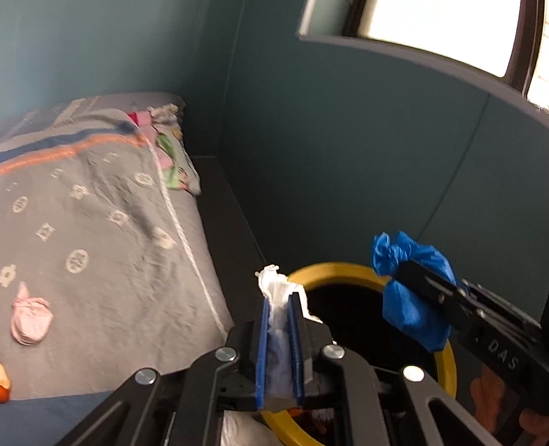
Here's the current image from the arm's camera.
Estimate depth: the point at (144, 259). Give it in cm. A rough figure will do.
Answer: around 36cm
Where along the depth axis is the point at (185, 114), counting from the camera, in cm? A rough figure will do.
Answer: around 149cm
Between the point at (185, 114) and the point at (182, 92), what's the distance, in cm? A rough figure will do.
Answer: around 15cm
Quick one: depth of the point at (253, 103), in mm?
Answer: around 1093mm
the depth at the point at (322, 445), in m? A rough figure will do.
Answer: around 0.16m
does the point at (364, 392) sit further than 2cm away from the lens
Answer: yep
